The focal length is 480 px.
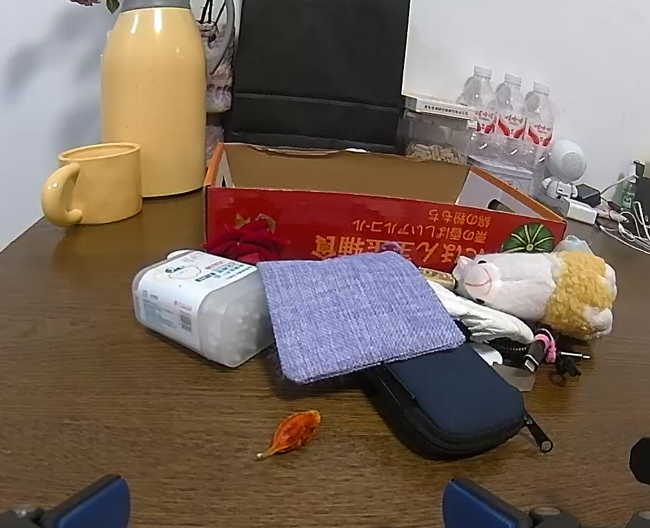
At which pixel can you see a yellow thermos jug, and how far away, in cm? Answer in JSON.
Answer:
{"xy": [153, 88], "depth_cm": 53.2}

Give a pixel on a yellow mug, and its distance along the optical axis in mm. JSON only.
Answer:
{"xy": [100, 185], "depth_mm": 471}

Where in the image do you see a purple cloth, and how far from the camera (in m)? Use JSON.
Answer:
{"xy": [352, 314], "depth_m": 0.260}

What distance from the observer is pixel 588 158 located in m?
0.89

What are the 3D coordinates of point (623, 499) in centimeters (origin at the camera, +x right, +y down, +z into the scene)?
(16.5, 11.5, 20.0)

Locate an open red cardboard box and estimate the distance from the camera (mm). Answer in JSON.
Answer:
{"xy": [352, 217], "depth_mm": 388}

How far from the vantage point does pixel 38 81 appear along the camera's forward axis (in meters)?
0.75

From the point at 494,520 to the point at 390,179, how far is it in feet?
1.78

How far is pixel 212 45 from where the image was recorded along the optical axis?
664 mm

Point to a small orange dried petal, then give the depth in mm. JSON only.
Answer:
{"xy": [294, 432], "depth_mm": 214}

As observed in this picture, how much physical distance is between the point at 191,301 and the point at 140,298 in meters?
0.05

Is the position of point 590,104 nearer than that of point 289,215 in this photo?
No

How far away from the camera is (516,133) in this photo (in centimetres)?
81.4

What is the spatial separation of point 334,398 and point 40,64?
2.794ft

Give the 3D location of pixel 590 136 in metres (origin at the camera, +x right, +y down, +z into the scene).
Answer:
(0.547, -0.290, 0.871)

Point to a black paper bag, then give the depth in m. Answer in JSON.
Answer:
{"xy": [320, 62], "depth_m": 0.697}

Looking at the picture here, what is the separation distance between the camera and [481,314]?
275 mm

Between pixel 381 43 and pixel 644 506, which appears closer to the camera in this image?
pixel 644 506

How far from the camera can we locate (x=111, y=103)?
0.54m

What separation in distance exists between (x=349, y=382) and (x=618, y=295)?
0.38m

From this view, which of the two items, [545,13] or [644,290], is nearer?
[644,290]

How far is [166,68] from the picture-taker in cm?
53.2

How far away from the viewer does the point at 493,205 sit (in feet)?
1.83
